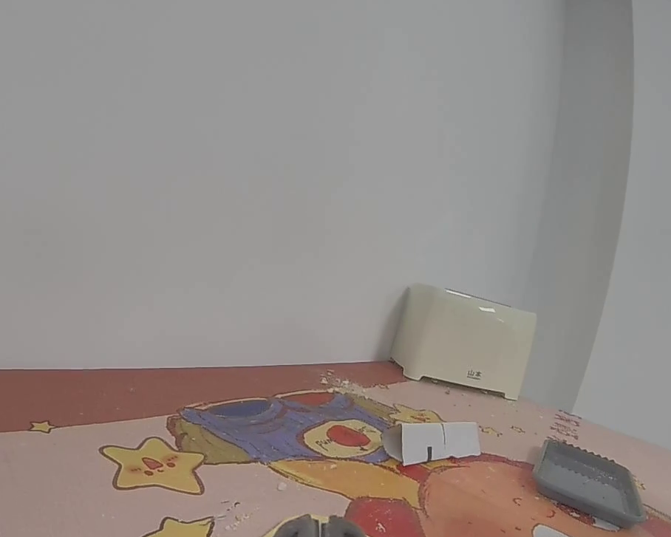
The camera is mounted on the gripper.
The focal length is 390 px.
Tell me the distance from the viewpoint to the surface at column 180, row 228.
~34.6cm.

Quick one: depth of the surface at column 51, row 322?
~26.5cm.

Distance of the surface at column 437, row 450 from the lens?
~29.4cm.

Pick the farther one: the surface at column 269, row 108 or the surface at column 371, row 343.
The surface at column 371, row 343.

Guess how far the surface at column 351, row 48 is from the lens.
~47.2cm.

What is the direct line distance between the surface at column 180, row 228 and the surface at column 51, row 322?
~14.2cm.

